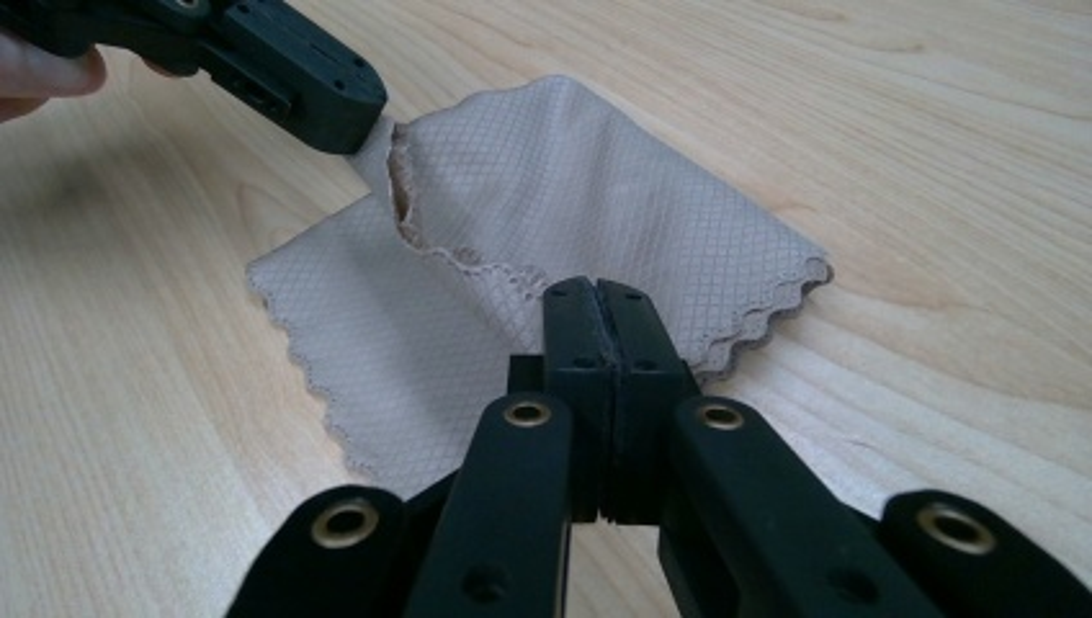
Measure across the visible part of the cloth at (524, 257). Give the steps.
Real size ≈ 13.9 cm
Opposite edges: (292, 347), (723, 181)
Apparent size = √((723 − 292)² + (347 − 181)²) = 462 px
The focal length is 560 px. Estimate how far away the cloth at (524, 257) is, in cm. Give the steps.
Distance from the camera = focal length × real size / apparent size = 560 × 13.9 / 462 = 16.8 cm
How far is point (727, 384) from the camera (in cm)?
13.9
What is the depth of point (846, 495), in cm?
12.8
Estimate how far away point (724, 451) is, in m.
0.065
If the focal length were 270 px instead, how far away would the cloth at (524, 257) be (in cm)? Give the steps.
Distance from the camera = focal length × real size / apparent size = 270 × 13.9 / 462 = 8.1 cm
